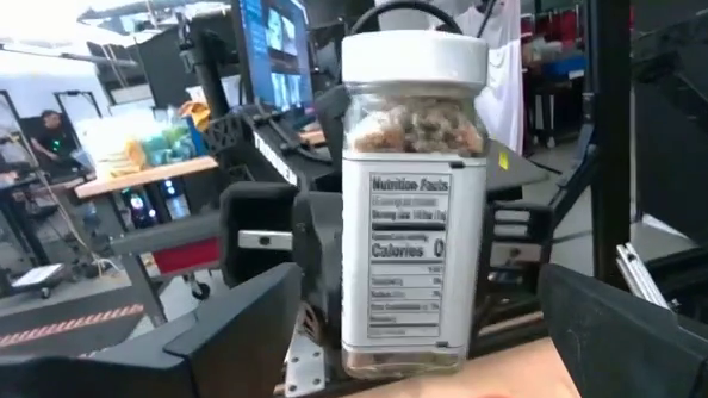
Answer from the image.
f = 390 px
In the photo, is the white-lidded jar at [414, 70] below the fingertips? no
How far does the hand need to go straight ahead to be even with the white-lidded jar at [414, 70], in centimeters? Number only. 1.4
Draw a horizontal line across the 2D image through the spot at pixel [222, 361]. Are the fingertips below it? no
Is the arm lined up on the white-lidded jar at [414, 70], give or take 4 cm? no
